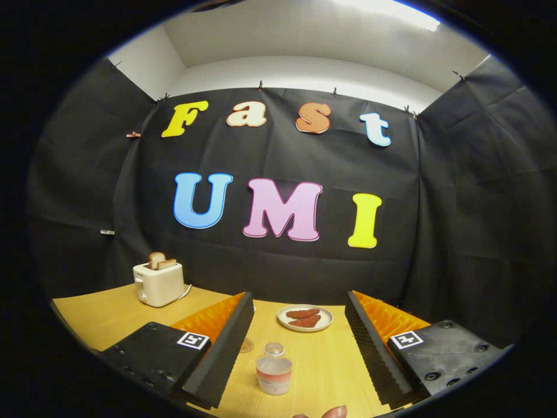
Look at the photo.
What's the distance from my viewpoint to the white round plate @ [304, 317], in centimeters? About 55.0cm.
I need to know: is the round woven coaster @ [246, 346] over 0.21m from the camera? yes
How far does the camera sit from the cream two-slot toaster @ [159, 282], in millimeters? 526mm.
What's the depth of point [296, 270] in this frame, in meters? It's roughly 0.802m from the lens.
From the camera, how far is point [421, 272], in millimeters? 704mm.
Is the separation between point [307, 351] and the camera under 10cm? no
